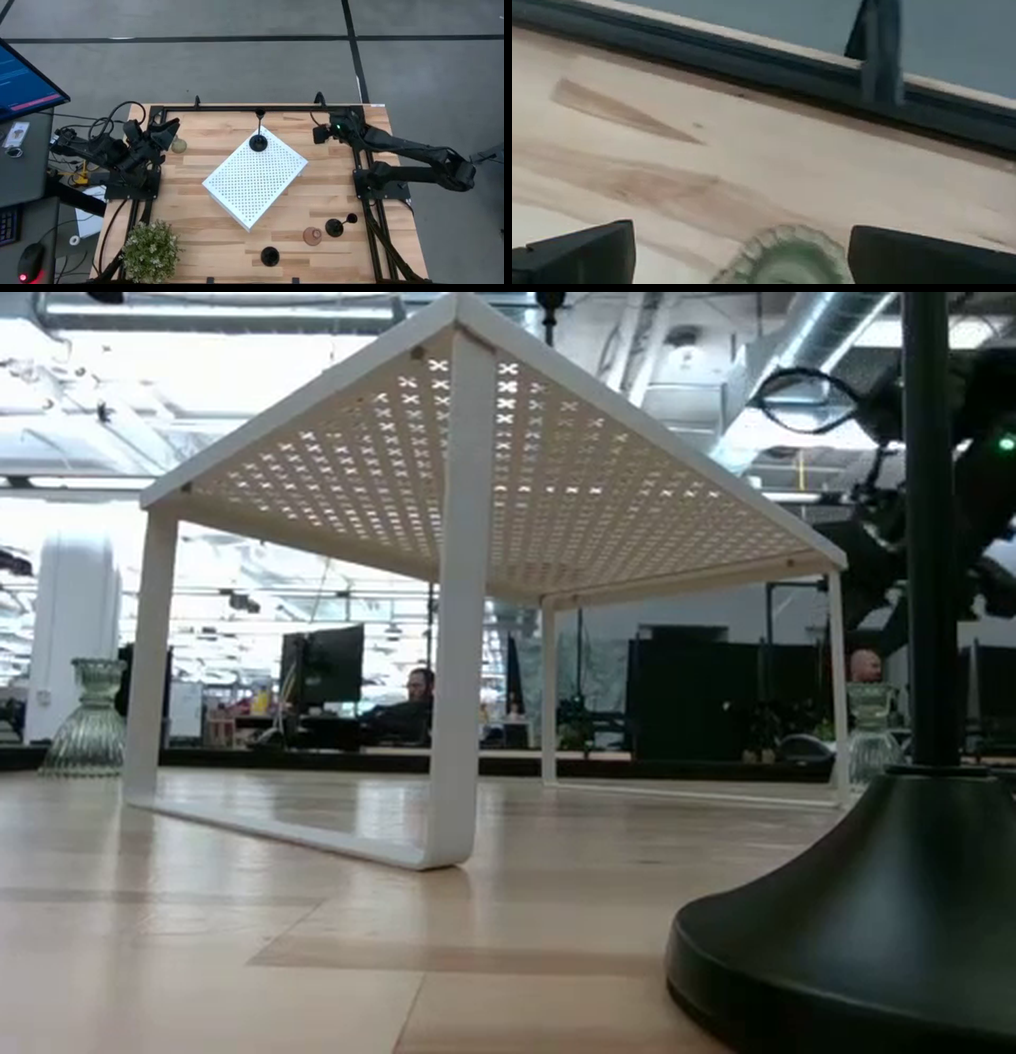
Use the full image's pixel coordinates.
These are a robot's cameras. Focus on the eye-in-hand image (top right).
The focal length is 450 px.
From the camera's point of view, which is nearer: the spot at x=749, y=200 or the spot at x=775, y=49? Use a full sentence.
Depth-wise, of the spot at x=749, y=200 and the spot at x=775, y=49, the nearer is the spot at x=749, y=200.
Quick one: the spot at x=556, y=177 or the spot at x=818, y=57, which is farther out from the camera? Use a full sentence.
Of the spot at x=818, y=57 and the spot at x=556, y=177, the more remote from the camera is the spot at x=818, y=57.
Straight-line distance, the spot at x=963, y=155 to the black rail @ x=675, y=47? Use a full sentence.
The black rail @ x=675, y=47 lies at a distance from the spot at x=963, y=155 of about 18.1 centimetres.
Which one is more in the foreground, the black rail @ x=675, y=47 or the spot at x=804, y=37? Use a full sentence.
Between the black rail @ x=675, y=47 and the spot at x=804, y=37, the one more in the foreground is the black rail @ x=675, y=47.
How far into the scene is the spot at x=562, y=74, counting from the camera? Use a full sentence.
The photo places the spot at x=562, y=74 at a depth of 27.7 centimetres.
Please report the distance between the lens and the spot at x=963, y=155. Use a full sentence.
The camera sees the spot at x=963, y=155 at a depth of 26.8 centimetres.
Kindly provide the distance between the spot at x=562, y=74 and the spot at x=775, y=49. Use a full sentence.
The Euclidean distance from the spot at x=562, y=74 to the spot at x=775, y=49 measures 13.8 centimetres.
